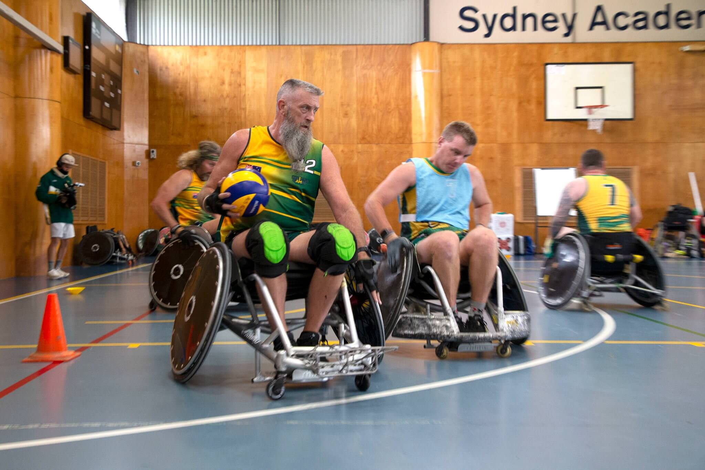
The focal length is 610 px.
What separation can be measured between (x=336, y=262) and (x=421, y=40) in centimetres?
1274

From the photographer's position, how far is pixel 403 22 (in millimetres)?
14211

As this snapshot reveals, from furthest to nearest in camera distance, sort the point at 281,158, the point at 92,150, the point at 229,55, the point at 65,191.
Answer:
the point at 229,55 → the point at 92,150 → the point at 65,191 → the point at 281,158

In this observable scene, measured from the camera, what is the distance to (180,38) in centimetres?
1405

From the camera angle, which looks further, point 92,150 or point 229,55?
point 229,55

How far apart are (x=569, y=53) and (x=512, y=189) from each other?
3.39 metres

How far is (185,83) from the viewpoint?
14.0 m

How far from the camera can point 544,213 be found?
13.8m

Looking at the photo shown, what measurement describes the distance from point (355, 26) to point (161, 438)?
1337 centimetres

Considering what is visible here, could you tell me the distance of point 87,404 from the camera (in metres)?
2.45

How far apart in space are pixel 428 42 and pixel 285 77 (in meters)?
3.36

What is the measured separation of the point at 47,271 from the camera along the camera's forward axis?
8.92 m

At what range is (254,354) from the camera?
344cm

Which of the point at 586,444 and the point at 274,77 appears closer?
the point at 586,444

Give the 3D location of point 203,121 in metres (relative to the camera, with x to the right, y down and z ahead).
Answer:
(-3.43, -2.63, 13.97)

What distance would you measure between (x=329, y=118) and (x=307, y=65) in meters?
1.31

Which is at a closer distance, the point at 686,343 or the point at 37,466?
the point at 37,466

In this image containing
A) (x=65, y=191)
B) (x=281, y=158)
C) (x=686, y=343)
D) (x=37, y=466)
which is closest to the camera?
(x=37, y=466)

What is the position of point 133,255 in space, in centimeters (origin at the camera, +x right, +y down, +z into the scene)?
(-426, 40, 1176)

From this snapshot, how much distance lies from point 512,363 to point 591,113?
1217 centimetres

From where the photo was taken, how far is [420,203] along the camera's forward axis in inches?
150

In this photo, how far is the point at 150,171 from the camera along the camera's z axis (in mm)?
13938

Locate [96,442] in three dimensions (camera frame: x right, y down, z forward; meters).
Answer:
(-0.85, 0.69, 2.01)
